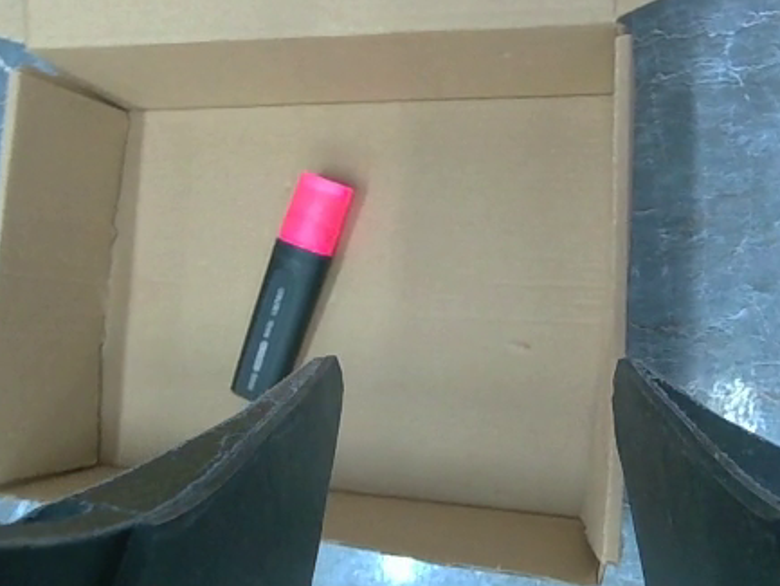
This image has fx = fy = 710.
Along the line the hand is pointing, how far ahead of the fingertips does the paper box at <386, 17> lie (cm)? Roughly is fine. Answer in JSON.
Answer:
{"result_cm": 16}
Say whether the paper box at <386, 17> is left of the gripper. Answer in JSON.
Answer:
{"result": true}
